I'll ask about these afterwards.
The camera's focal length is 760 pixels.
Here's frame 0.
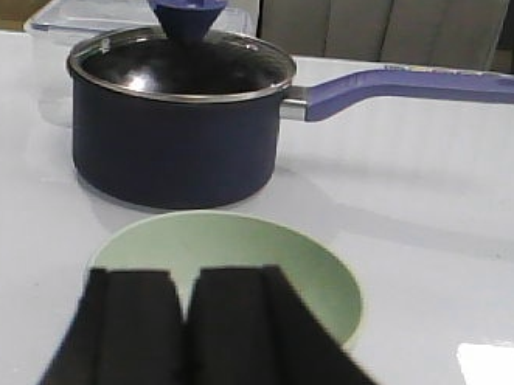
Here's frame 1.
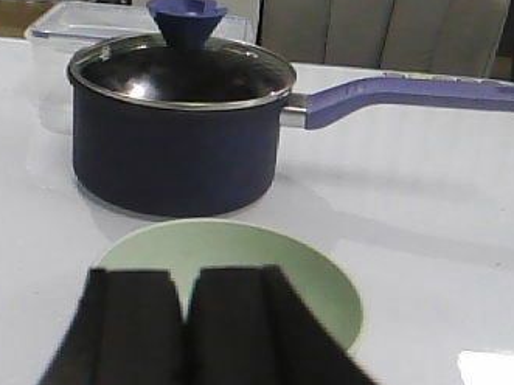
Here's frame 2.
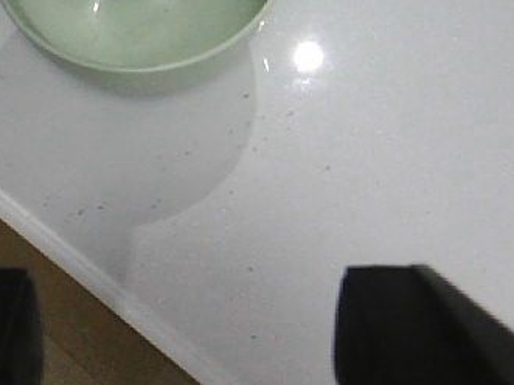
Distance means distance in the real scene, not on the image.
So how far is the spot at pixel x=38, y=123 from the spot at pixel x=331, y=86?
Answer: I'd say 5.7 inches.
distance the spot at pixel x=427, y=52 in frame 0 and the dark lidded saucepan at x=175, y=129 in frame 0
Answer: Around 46.5 inches.
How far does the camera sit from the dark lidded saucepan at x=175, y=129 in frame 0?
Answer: Somewhere near 20.0 inches.
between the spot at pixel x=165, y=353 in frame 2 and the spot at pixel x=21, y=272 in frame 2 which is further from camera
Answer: The spot at pixel x=165, y=353 in frame 2 lies farther out.
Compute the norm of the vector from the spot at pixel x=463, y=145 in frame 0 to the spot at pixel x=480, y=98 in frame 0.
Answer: 6.7 inches
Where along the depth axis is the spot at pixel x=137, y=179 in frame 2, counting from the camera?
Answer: Looks like 13.9 inches.
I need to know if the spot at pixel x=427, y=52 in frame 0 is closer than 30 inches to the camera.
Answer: No.
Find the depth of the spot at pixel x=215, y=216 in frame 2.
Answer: The spot at pixel x=215, y=216 in frame 2 sits about 13.7 inches away.
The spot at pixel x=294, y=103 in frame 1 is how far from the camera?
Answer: Roughly 23.0 inches from the viewpoint.
